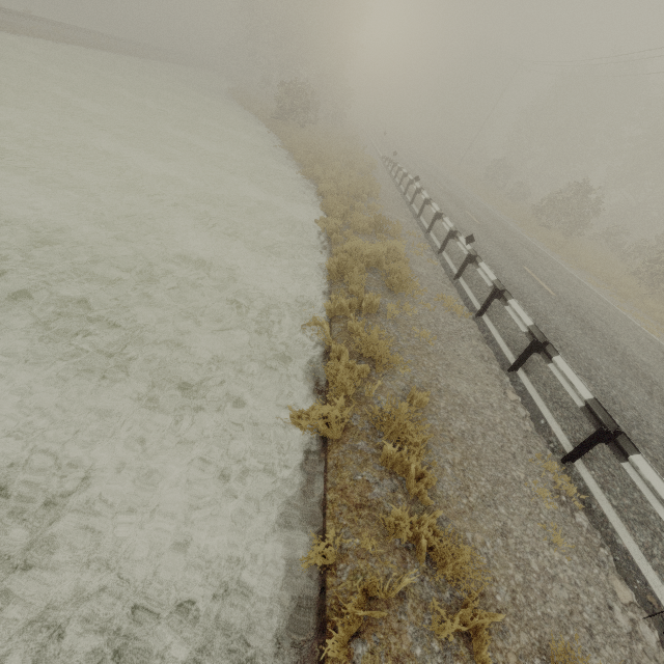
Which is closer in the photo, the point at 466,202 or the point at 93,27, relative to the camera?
the point at 466,202

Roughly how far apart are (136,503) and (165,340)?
8.72 ft

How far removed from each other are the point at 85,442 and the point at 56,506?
0.72 meters

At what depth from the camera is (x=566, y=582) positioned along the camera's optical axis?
12.0 ft

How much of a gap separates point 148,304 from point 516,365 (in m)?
7.06

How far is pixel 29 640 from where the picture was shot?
2.57 metres

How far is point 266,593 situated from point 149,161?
1389 cm

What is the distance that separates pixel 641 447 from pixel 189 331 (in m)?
8.01

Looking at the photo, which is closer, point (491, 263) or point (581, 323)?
point (581, 323)

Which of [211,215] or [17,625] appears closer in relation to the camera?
[17,625]

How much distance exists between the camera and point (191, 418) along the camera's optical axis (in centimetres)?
444

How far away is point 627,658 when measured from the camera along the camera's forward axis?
322 cm

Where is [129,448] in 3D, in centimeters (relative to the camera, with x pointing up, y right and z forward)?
(-138, -240, 393)

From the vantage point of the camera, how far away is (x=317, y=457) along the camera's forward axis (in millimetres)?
4242

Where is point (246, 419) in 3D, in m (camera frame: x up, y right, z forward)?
(-1.22, -1.19, 4.63)

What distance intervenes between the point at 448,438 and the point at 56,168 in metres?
12.3

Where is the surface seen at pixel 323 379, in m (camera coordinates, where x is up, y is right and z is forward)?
(-0.76, -0.14, 5.38)

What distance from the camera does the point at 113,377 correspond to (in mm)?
4641

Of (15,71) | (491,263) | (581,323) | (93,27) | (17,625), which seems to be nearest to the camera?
(17,625)

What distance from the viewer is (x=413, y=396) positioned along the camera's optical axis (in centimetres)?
512

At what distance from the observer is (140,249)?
7.42m

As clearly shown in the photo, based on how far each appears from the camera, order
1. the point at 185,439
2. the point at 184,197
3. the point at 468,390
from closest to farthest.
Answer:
1. the point at 185,439
2. the point at 468,390
3. the point at 184,197
